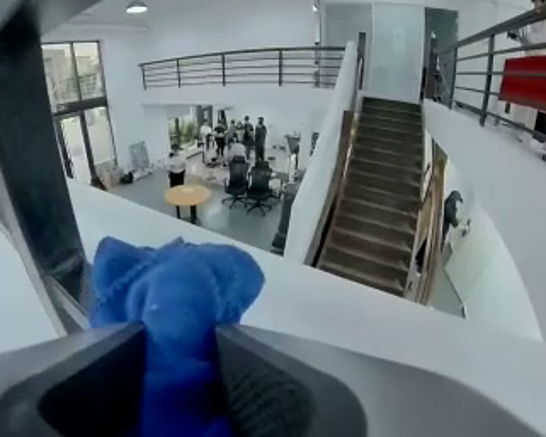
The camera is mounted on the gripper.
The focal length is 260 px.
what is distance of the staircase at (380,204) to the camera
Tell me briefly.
Measured from the camera, the staircase at (380,204) is 4.112 m away.

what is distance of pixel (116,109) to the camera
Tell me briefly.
Measured from the camera, pixel (116,109) is 6.317 m away.

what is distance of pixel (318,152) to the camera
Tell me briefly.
Measured from the camera, pixel (318,152) is 2.651 m away.

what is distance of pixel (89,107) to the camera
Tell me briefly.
Measured from the camera, pixel (89,107) is 5.561 m away.

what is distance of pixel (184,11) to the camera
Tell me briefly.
Measured from the camera, pixel (184,11) is 5.536 m away.

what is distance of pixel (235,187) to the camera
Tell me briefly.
Measured from the camera, pixel (235,187) is 6.308 m away.

